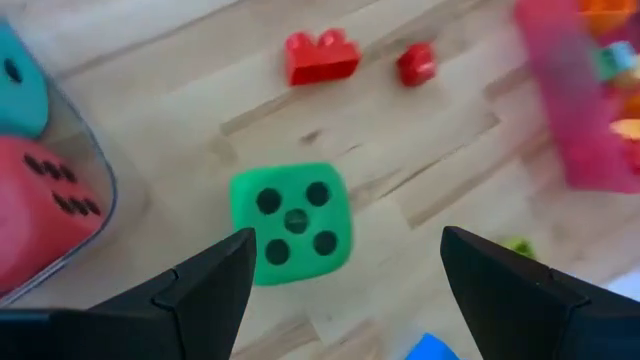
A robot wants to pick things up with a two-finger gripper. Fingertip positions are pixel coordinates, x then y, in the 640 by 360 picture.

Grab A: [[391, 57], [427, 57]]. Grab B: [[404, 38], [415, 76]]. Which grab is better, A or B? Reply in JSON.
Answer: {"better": "A", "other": "finger_hits_object"}

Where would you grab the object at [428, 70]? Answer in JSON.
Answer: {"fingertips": [[380, 70], [440, 68]]}

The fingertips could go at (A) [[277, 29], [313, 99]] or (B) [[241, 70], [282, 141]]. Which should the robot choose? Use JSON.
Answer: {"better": "A", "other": "misses"}

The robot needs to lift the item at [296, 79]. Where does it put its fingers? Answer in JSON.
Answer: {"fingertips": [[309, 28], [325, 90]]}

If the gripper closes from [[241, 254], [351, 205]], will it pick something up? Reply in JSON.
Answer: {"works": true}

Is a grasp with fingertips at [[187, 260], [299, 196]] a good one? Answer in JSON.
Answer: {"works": false, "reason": "finger_hits_object"}

